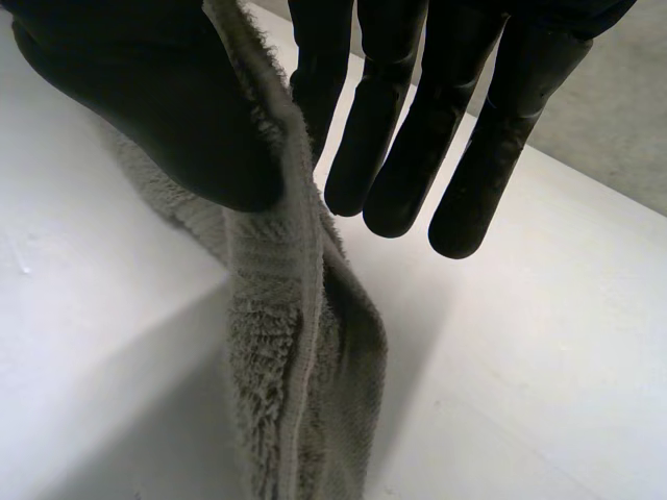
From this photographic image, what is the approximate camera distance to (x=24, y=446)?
0.230 m

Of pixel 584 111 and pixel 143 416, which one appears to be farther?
pixel 584 111

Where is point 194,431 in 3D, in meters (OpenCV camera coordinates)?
(-0.085, 0.117, 0.258)

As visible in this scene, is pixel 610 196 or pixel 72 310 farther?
pixel 610 196

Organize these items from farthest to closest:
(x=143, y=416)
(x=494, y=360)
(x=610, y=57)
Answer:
(x=610, y=57) → (x=494, y=360) → (x=143, y=416)

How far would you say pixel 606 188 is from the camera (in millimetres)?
579

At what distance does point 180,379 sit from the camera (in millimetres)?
275

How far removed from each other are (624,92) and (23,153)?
0.688 m

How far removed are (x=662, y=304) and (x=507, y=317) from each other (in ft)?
0.714

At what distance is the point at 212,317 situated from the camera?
0.308m

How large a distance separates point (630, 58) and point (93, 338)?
667 mm

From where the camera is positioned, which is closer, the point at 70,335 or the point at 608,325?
the point at 70,335

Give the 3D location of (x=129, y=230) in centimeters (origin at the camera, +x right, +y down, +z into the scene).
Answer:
(-16.3, -1.3, 33.3)

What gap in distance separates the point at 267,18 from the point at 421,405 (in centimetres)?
63.8

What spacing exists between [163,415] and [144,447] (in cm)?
2.1

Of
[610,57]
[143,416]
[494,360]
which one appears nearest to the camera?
[143,416]

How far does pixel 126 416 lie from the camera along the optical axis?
0.831ft

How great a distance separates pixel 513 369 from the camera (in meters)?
0.351

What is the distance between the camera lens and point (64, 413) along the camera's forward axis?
245 mm

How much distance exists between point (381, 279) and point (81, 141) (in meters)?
0.303

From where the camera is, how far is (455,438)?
0.980 ft

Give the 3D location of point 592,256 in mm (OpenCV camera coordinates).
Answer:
(306, 12, 475)

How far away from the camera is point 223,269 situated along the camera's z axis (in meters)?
0.335
